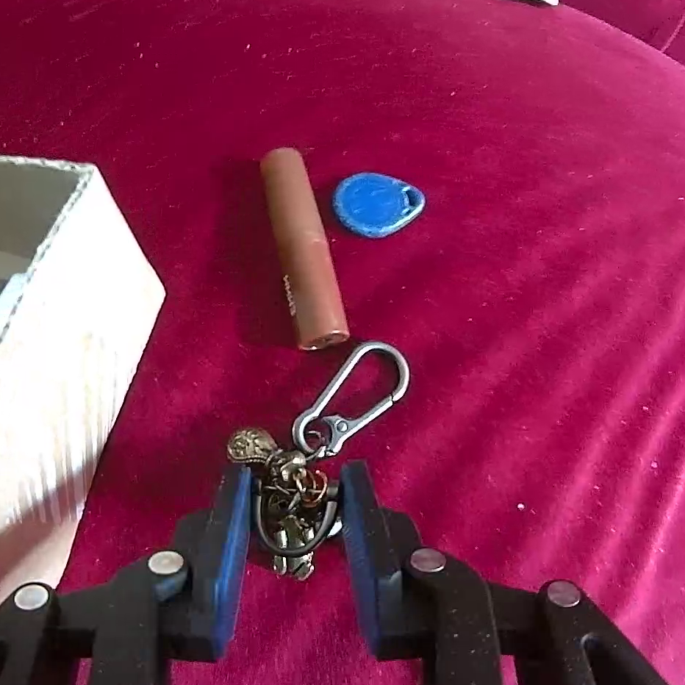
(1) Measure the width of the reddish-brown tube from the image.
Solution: 1.6 centimeters.
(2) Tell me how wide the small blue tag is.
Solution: 3.1 centimeters.
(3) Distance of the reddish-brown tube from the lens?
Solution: 14.1 centimeters.
